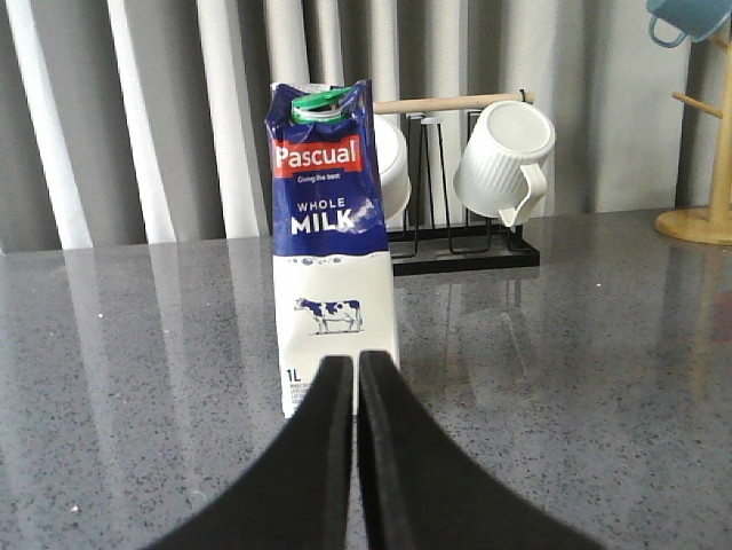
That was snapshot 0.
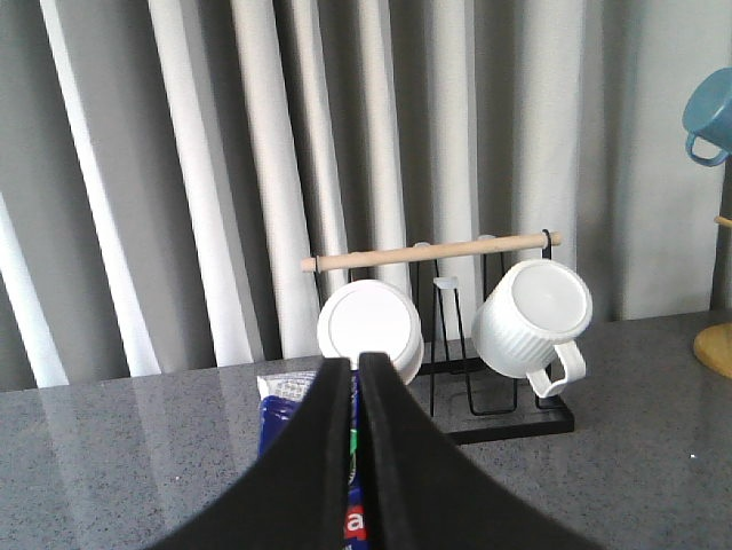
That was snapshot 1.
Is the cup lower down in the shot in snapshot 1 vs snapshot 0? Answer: yes
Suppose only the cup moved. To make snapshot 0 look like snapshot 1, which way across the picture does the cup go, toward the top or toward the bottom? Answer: toward the bottom
